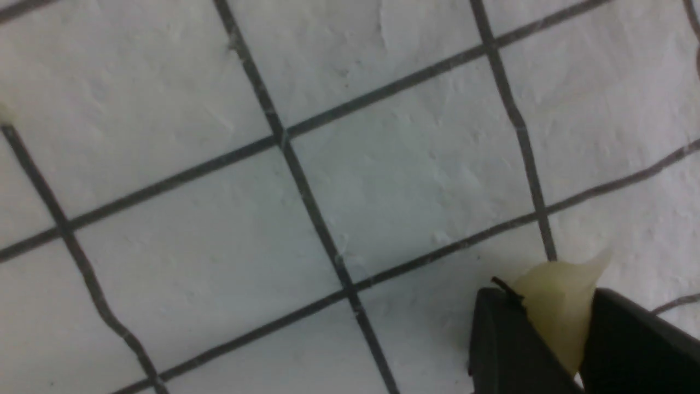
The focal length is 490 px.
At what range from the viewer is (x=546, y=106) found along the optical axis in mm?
123

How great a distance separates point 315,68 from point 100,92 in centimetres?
4.5

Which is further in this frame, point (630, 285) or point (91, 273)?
point (630, 285)

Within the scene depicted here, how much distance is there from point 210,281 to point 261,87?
4.6 cm

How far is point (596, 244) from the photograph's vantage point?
0.435 feet

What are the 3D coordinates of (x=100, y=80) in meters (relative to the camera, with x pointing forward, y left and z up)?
(0.103, 0.052, 0.025)

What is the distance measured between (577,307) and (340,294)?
54 mm

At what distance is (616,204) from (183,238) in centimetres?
11.0

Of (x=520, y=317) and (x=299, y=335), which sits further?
(x=299, y=335)

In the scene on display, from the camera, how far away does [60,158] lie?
104 mm

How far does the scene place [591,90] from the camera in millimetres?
124

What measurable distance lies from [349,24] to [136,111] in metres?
0.05

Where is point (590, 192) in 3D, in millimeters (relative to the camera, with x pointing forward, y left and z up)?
(129, -62, 3)

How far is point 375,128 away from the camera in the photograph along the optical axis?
11.6cm

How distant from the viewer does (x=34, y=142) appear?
0.337 ft

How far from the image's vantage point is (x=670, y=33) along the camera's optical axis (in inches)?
4.93

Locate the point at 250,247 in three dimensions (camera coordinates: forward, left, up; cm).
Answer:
(11.6, 2.4, -1.0)

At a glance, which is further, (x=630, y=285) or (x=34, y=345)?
(x=630, y=285)

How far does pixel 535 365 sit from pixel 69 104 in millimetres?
104

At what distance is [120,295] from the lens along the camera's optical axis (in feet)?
0.37

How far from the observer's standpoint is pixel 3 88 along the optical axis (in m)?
0.10
